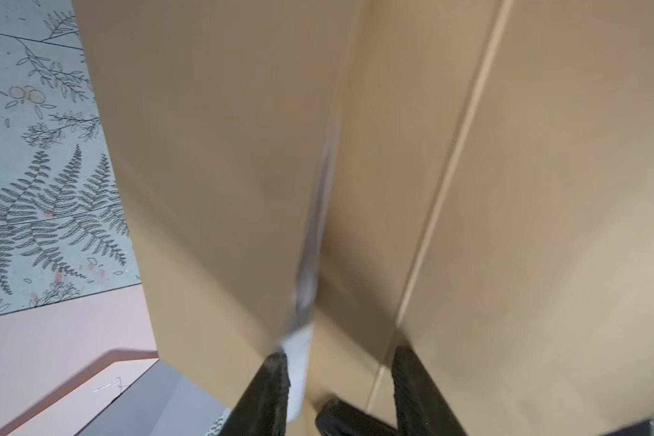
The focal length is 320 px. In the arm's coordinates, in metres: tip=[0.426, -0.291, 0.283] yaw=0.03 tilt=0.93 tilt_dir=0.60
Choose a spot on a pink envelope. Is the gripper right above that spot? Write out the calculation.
Pink envelope: pixel (4, 382)
Spot straight below the gripper: (301, 346)
Error right in the picture ≈ -0.061 m
Error up in the picture ≈ -0.087 m
Picture right, in the arm's axes = (cos(yaw), sin(yaw)) = (cos(0.03), sin(0.03)) = (1.000, 0.030)
Picture up, in the arm's axes = (-sin(yaw), cos(yaw)) = (-0.030, 1.000)
Move = error right * picture right + error up * picture up = -0.061 * (1.000, 0.030) + (-0.087) * (-0.030, 1.000) = (-0.058, -0.089) m
Goal = tip + move = (0.426, -0.291) + (-0.058, -0.089) = (0.368, -0.380) m
Distance to move = sqrt((-0.058)^2 + (-0.089)^2) = 0.106 m
Lined up (within 0.02 m)? 0.106 >= 0.02, so no
